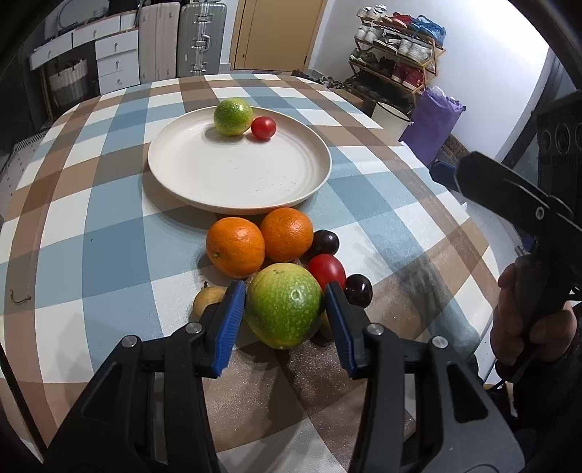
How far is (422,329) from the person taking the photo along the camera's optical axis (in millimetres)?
187

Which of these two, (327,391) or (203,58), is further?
(203,58)

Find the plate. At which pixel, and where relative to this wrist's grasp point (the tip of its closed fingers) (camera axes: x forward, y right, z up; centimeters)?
(204, 189), offset (10.4, -8.9, 7.7)

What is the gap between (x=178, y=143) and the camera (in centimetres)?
26.9

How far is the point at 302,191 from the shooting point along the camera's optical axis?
257mm

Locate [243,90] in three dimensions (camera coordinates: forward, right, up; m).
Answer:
(0.459, -0.100, 0.330)

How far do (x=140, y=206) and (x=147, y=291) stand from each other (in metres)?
0.100

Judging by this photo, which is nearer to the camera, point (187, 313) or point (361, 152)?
point (187, 313)

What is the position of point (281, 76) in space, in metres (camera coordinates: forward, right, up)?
(0.609, -0.013, 0.495)

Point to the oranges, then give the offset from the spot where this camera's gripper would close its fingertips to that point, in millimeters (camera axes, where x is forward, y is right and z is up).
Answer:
(235,246), offset (28, -35, 22)

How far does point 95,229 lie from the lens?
0.576ft

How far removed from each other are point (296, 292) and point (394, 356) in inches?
2.35

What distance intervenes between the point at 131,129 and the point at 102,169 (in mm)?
112

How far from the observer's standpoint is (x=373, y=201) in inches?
11.58

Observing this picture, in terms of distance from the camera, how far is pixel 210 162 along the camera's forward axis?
26.4 centimetres

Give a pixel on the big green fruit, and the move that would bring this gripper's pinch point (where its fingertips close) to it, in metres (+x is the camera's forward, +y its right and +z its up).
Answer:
(284, 305), offset (-0.026, 0.000, -0.003)

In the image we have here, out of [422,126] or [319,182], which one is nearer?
[319,182]

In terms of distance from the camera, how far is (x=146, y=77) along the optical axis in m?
1.447

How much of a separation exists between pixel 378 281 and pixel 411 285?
0.048 m

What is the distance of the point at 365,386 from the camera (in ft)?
0.472
